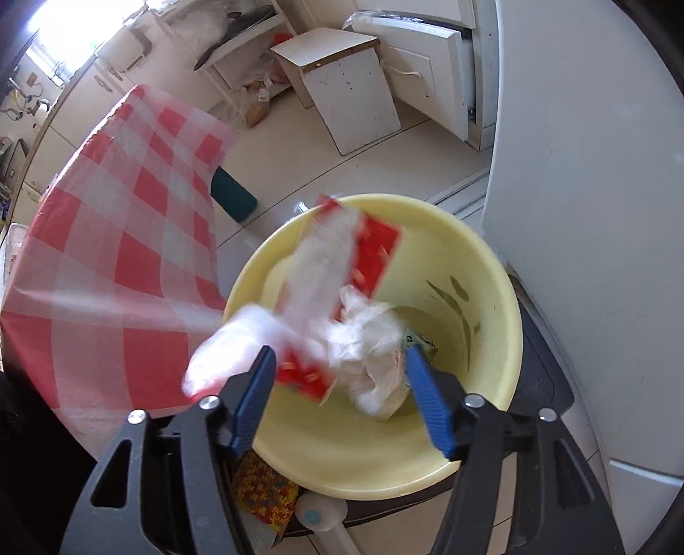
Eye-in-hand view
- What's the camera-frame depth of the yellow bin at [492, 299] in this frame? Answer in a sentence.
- The depth of the yellow bin at [492, 299] is 15.5 cm.
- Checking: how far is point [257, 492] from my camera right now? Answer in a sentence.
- The camera is separated from point [257, 492] by 29.2 cm.
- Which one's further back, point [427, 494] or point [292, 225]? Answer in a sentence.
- Checking point [427, 494] against point [292, 225], the farther from the camera turns out to be point [427, 494].
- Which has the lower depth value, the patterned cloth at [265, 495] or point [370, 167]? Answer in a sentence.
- When the patterned cloth at [265, 495] and point [370, 167] are compared by distance to the camera, the closer is the patterned cloth at [265, 495].
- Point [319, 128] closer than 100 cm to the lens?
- yes
